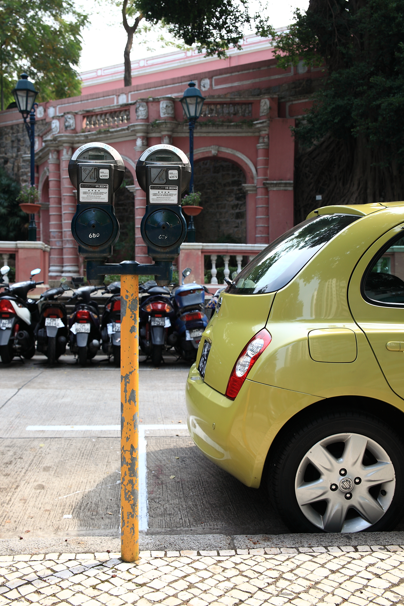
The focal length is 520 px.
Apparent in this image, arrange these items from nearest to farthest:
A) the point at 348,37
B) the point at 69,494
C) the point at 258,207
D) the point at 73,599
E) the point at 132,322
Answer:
1. the point at 73,599
2. the point at 132,322
3. the point at 69,494
4. the point at 348,37
5. the point at 258,207

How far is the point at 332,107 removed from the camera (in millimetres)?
12258

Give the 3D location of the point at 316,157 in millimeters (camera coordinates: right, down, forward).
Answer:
(3497, -4456, 15859)

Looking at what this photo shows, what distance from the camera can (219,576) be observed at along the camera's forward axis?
2137mm

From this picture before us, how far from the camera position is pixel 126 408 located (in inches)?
90.7

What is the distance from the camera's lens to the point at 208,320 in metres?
7.53

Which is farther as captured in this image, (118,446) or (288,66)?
(288,66)

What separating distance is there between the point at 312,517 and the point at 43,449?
7.29ft

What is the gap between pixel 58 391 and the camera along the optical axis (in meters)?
5.76

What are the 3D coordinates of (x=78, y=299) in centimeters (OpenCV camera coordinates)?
(-182, -5, 765)

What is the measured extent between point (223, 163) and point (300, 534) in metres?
17.7

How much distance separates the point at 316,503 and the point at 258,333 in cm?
91

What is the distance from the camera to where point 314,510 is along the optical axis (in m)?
2.58

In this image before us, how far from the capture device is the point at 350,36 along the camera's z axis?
42.9 ft

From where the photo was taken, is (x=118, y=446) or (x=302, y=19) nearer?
(x=118, y=446)

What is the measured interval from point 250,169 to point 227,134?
1.28 m

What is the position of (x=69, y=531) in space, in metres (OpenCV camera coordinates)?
(-0.71, 1.22, 2.77)

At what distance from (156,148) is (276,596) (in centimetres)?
195

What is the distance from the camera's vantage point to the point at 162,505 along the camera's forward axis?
307 centimetres

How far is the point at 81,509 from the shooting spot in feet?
9.90

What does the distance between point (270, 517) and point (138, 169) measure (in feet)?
6.71

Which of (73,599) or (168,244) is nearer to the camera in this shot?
(73,599)

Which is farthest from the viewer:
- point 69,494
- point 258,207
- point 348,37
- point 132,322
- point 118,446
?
point 258,207
